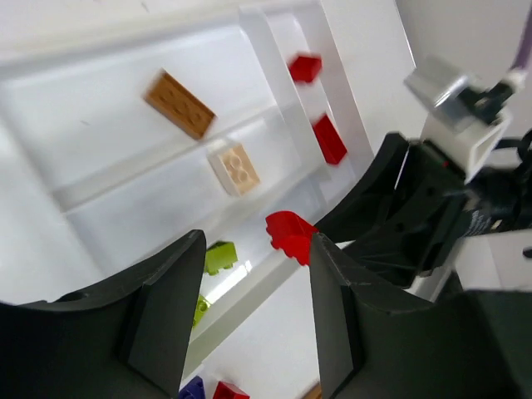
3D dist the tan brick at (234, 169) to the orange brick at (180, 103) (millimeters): 79
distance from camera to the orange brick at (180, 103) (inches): 12
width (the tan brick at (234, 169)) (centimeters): 4
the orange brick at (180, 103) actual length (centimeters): 6
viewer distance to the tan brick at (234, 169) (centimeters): 32
